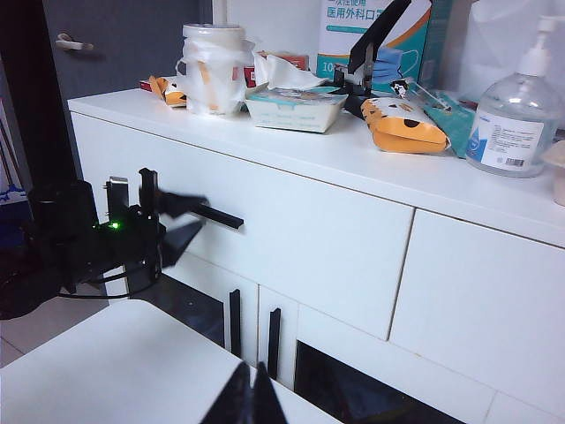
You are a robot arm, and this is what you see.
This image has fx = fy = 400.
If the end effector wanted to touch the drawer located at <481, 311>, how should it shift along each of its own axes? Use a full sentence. The TCP reaches the drawer located at <481, 311> after a tool-frame translation of 204mm to the right, 225mm down and 243mm forward.
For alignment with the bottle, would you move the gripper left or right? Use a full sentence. Relative to the end effector, the bottle falls on the right.
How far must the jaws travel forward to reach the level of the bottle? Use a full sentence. The bottle lies ahead of the gripper tips, along the gripper axis, by 354mm.
